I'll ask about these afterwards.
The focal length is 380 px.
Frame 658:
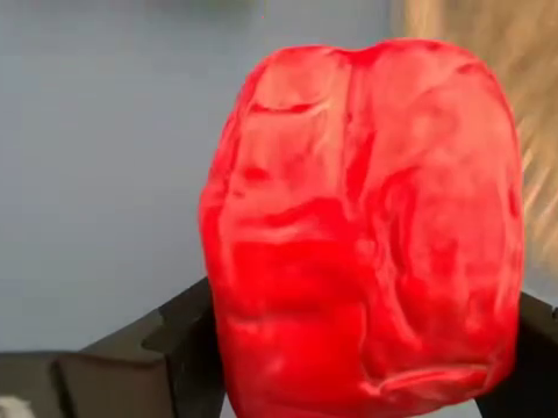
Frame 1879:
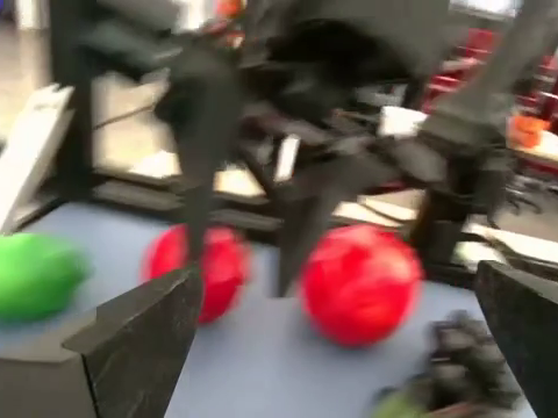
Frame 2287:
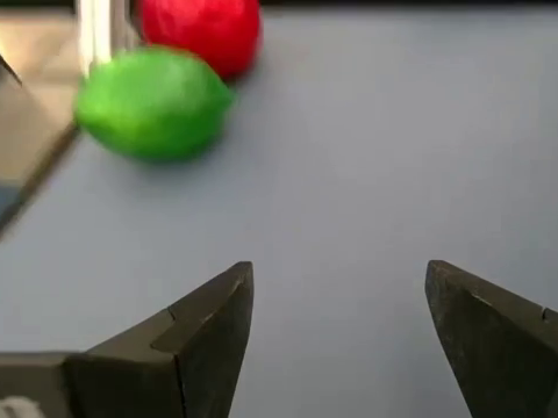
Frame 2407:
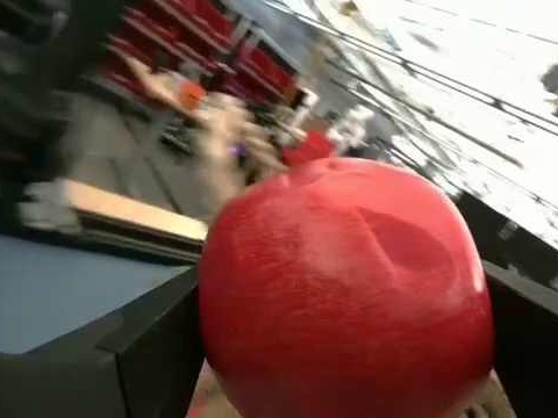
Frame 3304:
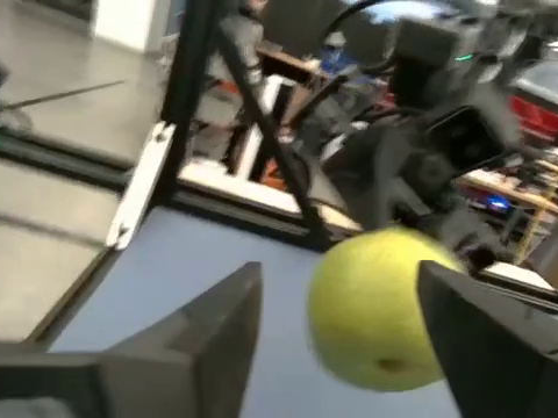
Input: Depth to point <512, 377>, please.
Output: Approximately 63 mm.
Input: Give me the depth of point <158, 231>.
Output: Approximately 442 mm.
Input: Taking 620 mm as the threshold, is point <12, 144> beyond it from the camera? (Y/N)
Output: N.
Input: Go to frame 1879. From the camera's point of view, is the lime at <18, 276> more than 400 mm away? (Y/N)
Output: N.
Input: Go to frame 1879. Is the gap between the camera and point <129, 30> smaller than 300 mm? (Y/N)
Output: Y.
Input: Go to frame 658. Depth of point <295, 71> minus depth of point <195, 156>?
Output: Approximately -126 mm.
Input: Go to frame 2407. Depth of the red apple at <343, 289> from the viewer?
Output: Approximately 73 mm.
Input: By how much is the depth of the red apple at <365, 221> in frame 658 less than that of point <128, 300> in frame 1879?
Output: 21 mm.
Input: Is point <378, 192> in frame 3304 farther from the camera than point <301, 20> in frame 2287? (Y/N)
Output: N.
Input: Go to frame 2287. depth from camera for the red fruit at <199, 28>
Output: Approximately 200 mm.
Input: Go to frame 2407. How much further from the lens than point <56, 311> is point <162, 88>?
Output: Approximately 1856 mm.
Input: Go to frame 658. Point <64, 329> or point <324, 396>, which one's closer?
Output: Point <324, 396>.
